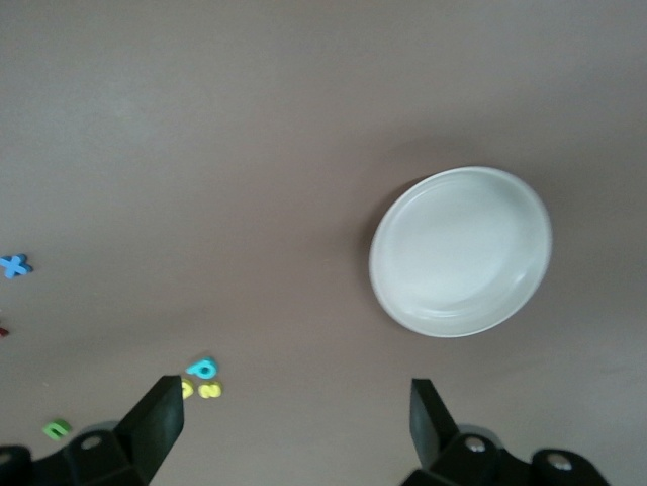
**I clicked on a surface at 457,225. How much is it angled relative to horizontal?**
Approx. 0°

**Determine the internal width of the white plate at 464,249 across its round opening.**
Approx. 189 mm

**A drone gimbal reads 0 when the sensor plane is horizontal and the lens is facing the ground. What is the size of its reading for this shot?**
Approx. 19°

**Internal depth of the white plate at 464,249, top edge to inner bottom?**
Approx. 20 mm

